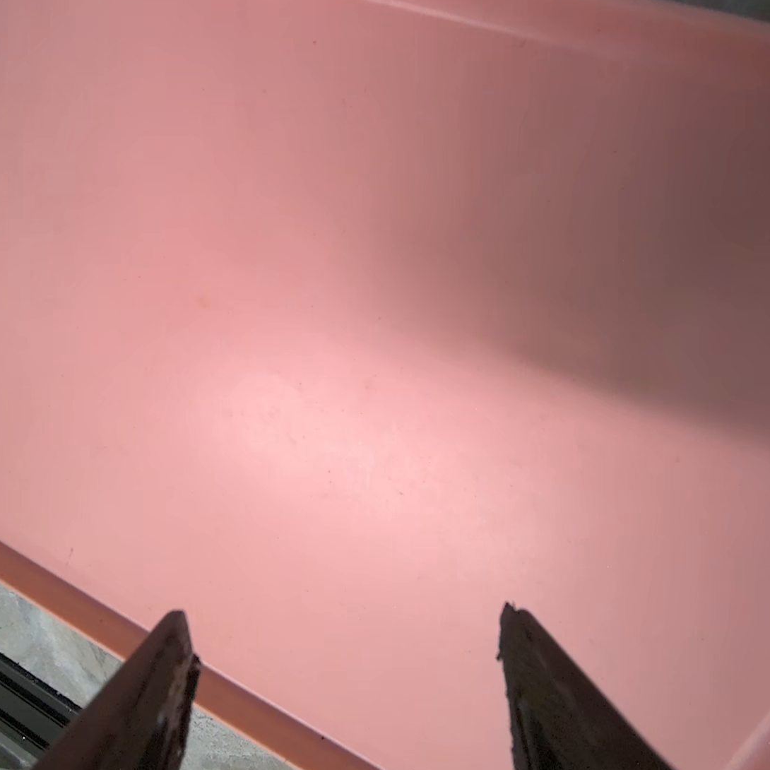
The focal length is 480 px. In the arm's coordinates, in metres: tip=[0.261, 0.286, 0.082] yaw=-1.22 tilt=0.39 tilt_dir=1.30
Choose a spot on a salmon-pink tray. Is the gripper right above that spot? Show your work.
Salmon-pink tray: at (420, 287)
Where the gripper would land: (407, 470)
Error right in the image ≈ 0.001 m
Error up in the image ≈ 0.059 m
Image right, in the arm's axes = (cos(yaw), sin(yaw)) = (cos(-1.22), sin(-1.22)) = (0.344, -0.939)
Image up, in the arm's axes = (-sin(yaw), cos(yaw)) = (0.939, 0.344)
Move = error right × image right + error up × image up = 0.001 × (0.344, -0.939) + 0.059 × (0.939, 0.344) = (0.056, 0.019) m
New position = tip + move = (0.261, 0.286) + (0.056, 0.019) = (0.317, 0.305) m
Length of the move = √(0.056² + 0.019²) = 0.059 m
Lined up (within 0.02 m)? 0.059 ≥ 0.02, so no
